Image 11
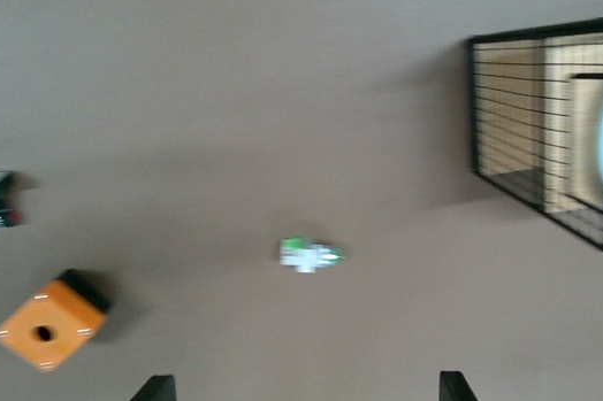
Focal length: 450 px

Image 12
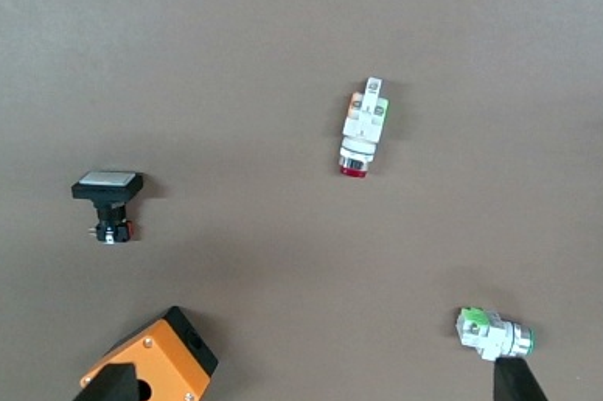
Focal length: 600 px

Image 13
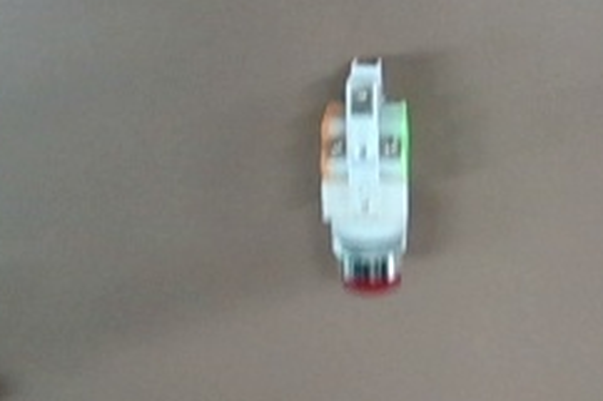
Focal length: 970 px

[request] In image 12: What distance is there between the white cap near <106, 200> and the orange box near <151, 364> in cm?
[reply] The real-world distance between the white cap near <106, 200> and the orange box near <151, 364> is approximately 13.9 centimeters.
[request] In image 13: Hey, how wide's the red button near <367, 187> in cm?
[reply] The estimated width of the red button near <367, 187> is 3.0 centimeters.
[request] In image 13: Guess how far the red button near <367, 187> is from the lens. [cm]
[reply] Seen from the camera, the red button near <367, 187> lies at a depth of 33.4 centimeters.
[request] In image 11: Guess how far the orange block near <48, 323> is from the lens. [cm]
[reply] The z-distance from the camera to the orange block near <48, 323> is 47.8 centimeters.
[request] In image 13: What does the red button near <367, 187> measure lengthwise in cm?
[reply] The estimated length of the red button near <367, 187> is 8.4 centimeters.
